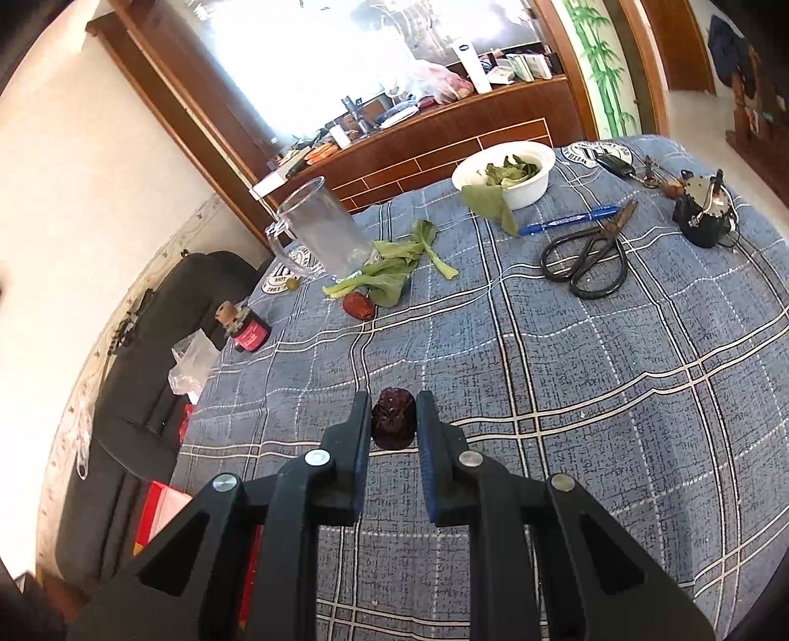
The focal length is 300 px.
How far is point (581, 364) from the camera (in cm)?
20.5
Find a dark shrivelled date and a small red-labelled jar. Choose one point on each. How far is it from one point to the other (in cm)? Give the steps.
Dark shrivelled date: pixel (393, 418), depth: about 11.2 cm
Small red-labelled jar: pixel (249, 333), depth: about 44.7 cm
Offset in the image plane: about 22.7 cm
Depth offset = 44.7 - 11.2 = 33.5 cm
Total distance = sqrt(offset in the image plane^2 + depth offset^2) = sqrt(22.7^2 + 33.5^2) = 40.5 cm
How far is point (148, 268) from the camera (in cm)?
108.9
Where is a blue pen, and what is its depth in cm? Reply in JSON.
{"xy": [567, 221], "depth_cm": 29.2}
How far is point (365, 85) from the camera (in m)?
0.828
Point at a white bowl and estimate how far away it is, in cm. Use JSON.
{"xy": [523, 190], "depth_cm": 32.0}
